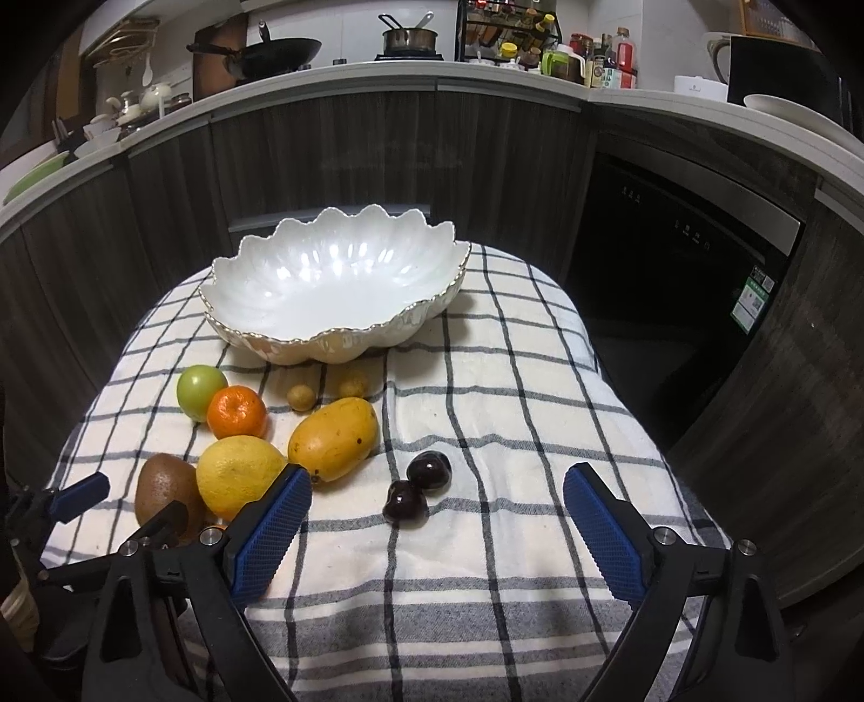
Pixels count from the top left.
1. Does the width of the small dark plum @ (430, 471) exceed 6.7 cm?
A: No
B: Yes
A
2. From where this photo was taken, how far away is the bowl @ (328, 288)?
A: 23.7 cm
B: 38.5 cm
B
3. Which is nearest the camera out of the checked cloth @ (490, 600) and the small dark plum @ (430, 471)?
A: the small dark plum
B: the checked cloth
B
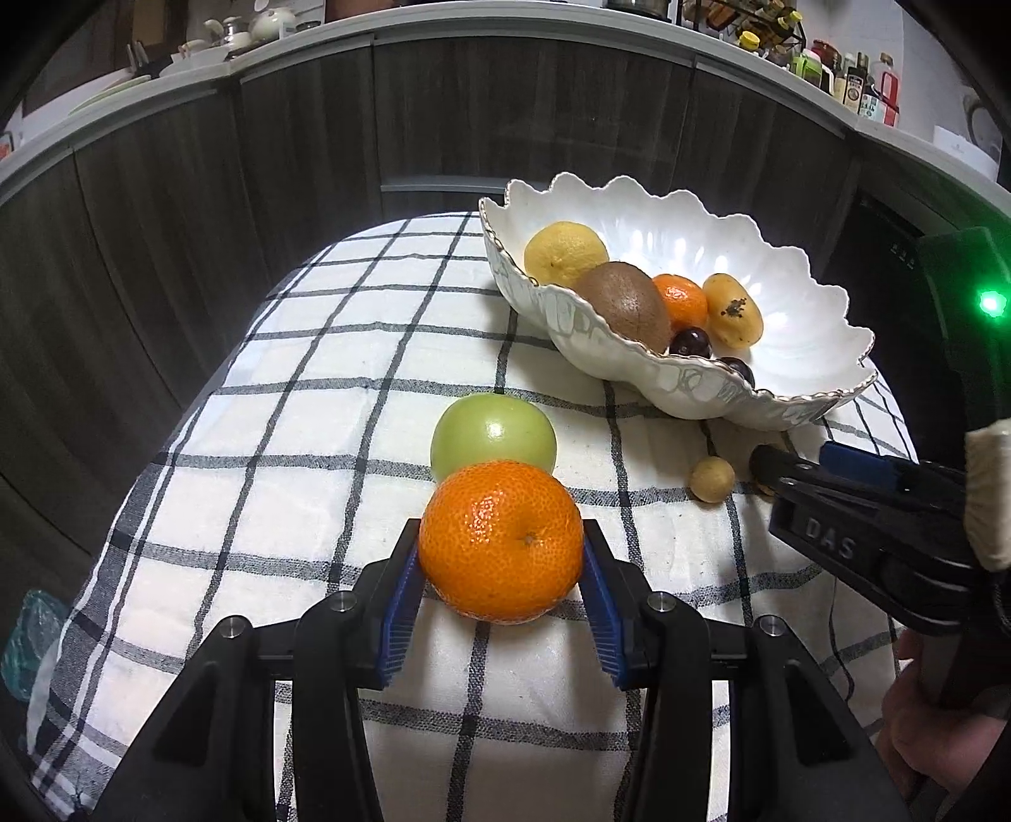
4. Does the width of the large orange mandarin @ (500, 540) exceed 5.9 cm?
A: Yes
B: No
B
5. From where this photo was taken, how far away is the lemon @ (563, 249)?
A: 2.6 cm
B: 21.4 cm
C: 5.3 cm
D: 10.6 cm
B
6. Which is nearest the camera out of the kiwi @ (619, 292) and the green apple @ (482, 426)?
A: the kiwi
B: the green apple
B
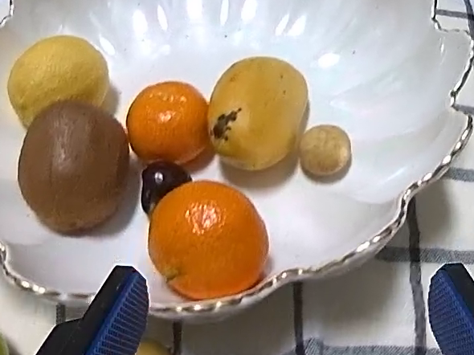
7. Does the width of the small tan fruit @ (326, 147) exceed 4.7 cm?
A: No
B: Yes
A
8. From where this photo was taken, how far away is the yellow speckled fruit @ (59, 67)?
A: 17.1 cm
B: 24.6 cm
B
9. Which is nearest the camera out of the white scalloped bowl @ (179, 6) and the small tan fruit @ (326, 147)?
A: the small tan fruit
B: the white scalloped bowl
A
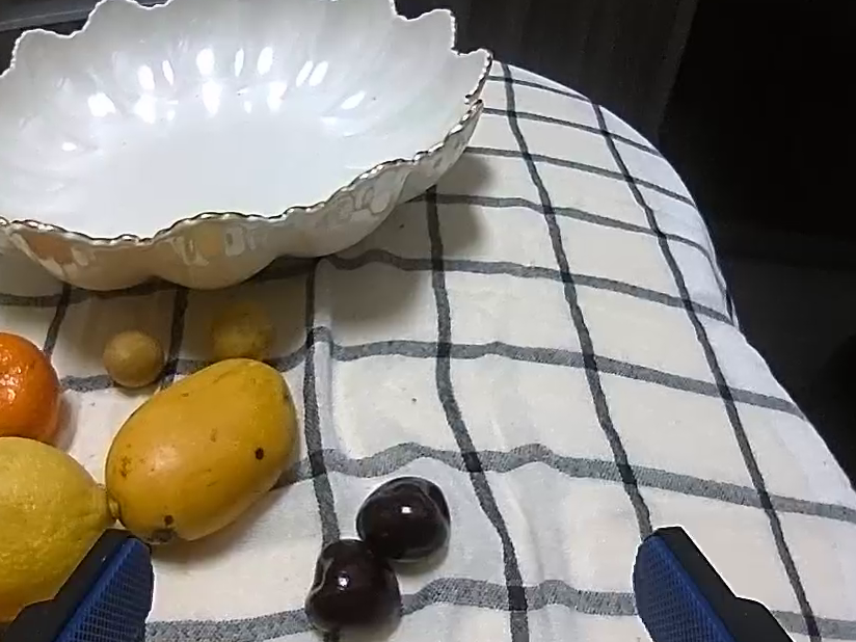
10. From where this photo was taken, how far away is the mango @ (206, 446)?
A: 5.9 cm
B: 10.4 cm
C: 32.1 cm
D: 18.3 cm
D
11. Which is nearest the camera out of the bowl @ (201, 136) and the dark cherry-like fruit @ (402, 516)?
A: the bowl
B: the dark cherry-like fruit
B
